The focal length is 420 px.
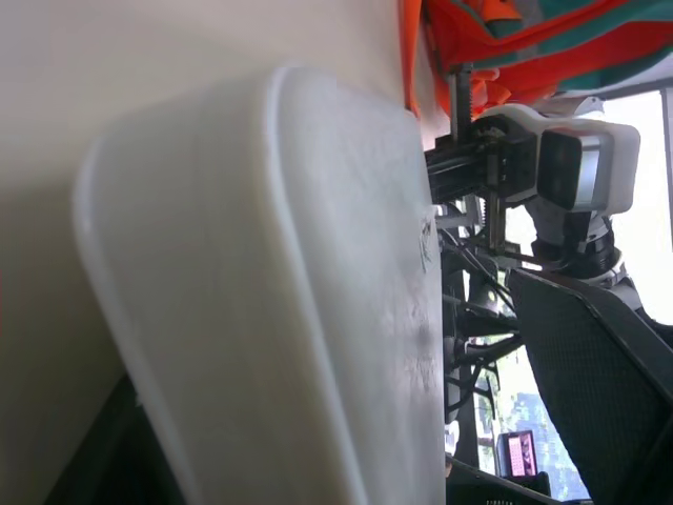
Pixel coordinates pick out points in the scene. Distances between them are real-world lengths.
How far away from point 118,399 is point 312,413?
0.03 m

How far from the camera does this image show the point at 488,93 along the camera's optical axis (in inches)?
18.87

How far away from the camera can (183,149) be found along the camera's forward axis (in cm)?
5.4

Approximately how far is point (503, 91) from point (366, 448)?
0.51 metres

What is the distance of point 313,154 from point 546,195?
20.6 cm

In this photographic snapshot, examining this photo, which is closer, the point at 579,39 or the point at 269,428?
the point at 269,428

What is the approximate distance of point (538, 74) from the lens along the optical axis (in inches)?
18.08

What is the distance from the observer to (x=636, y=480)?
6.3 centimetres

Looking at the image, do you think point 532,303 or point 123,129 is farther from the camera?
point 532,303

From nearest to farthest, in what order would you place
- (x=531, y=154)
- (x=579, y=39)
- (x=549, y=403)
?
(x=549, y=403), (x=531, y=154), (x=579, y=39)

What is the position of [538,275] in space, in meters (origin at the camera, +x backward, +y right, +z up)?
(-0.093, 0.046, -0.005)

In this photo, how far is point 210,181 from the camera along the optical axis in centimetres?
5.3

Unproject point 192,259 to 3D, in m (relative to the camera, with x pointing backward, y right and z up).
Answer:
(-0.053, -0.018, -0.001)

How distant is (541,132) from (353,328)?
0.725ft

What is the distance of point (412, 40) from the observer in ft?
1.09

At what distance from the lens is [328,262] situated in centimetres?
6.2

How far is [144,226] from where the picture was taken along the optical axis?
0.05 metres
